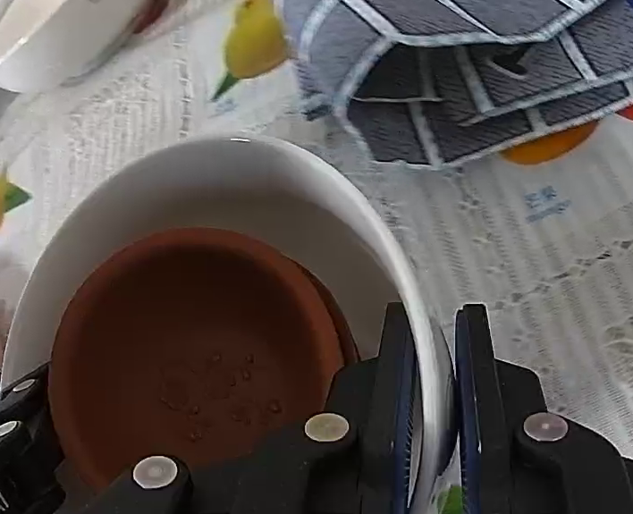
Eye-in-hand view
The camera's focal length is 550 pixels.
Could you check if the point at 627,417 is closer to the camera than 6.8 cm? No
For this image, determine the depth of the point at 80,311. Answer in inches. Roughly 5.1 in
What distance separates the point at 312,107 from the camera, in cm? Roughly 22.5 cm
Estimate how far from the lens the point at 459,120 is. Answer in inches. Roughly 7.1 in
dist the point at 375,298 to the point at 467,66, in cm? Roughly 10.6 cm
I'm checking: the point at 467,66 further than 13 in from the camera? No
